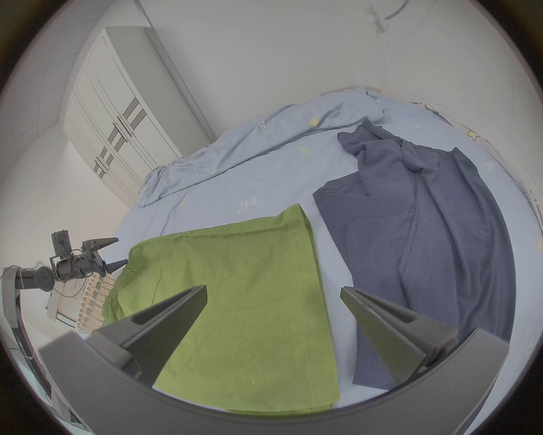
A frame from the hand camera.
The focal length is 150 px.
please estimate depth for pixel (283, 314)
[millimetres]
141 mm
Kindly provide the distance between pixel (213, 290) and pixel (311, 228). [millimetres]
173 mm
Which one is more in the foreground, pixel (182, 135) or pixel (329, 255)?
Pixel (329, 255)
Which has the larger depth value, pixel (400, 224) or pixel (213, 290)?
Pixel (213, 290)
